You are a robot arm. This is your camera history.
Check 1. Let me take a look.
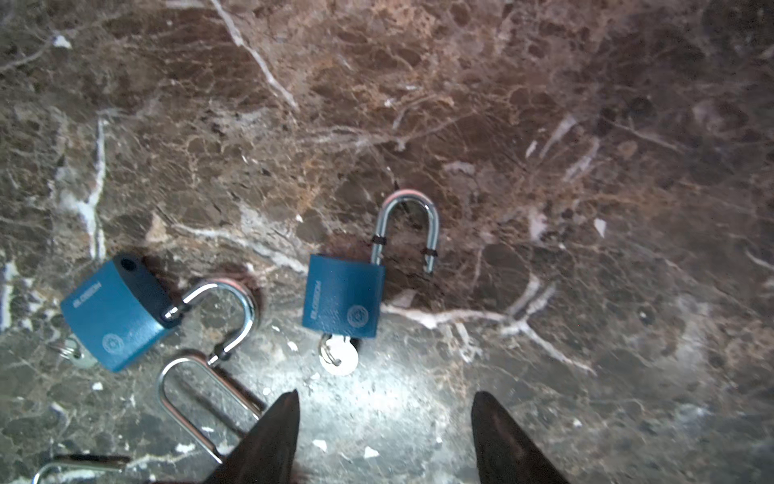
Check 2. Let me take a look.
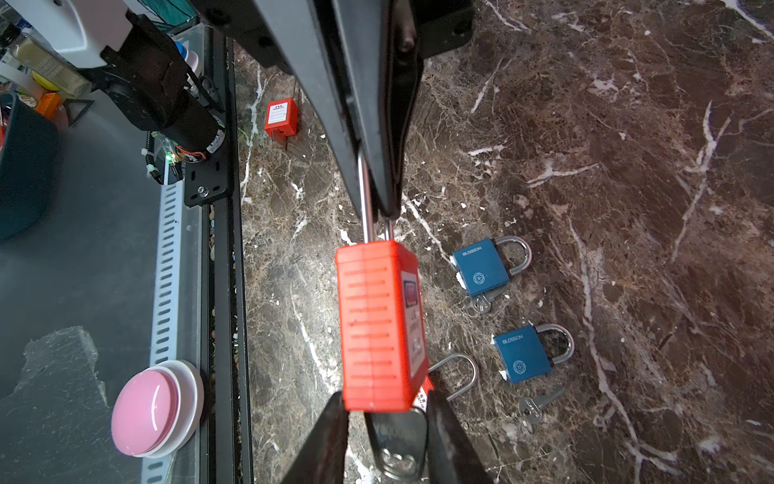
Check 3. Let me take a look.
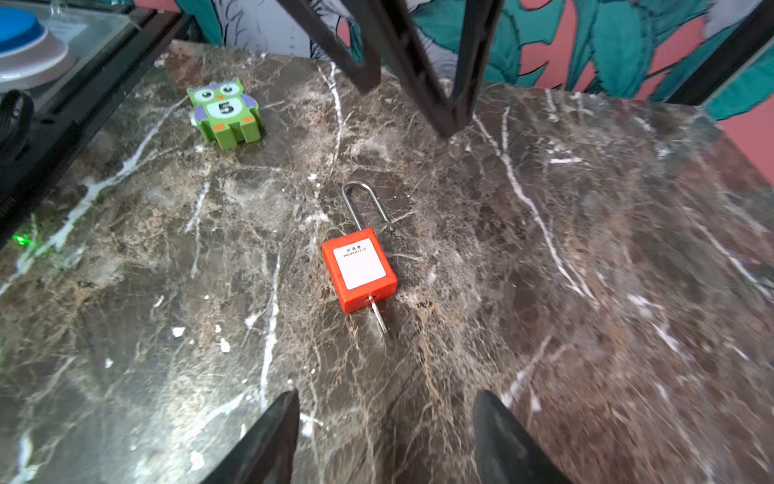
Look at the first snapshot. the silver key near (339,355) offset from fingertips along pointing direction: 4 cm.
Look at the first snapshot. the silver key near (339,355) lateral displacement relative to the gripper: 2 cm to the left.
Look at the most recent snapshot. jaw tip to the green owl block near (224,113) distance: 26 cm.
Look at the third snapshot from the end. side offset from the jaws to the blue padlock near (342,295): 2 cm to the left.
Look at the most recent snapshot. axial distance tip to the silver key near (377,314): 8 cm.
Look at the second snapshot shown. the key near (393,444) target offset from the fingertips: 0 cm to the right, 0 cm down, 1 cm back.
